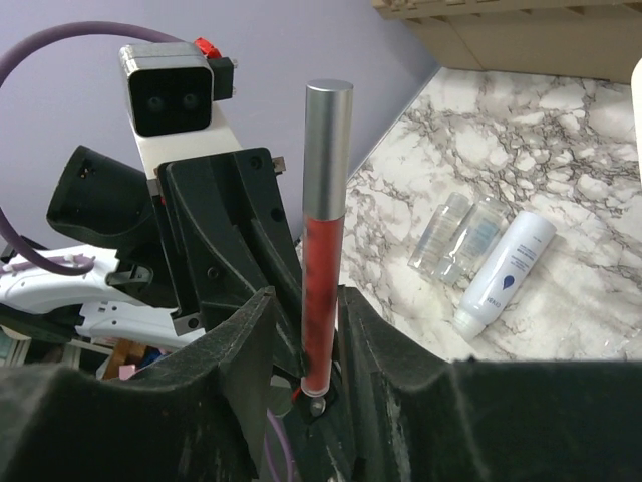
From the lens, the white bottle near x=529, y=235 is about 420 millimeters away.
Tip to tip, the white bottle near x=529, y=235 measures about 155 millimeters.
In reality, the white bottle near x=529, y=235 is 41 millimeters wide.
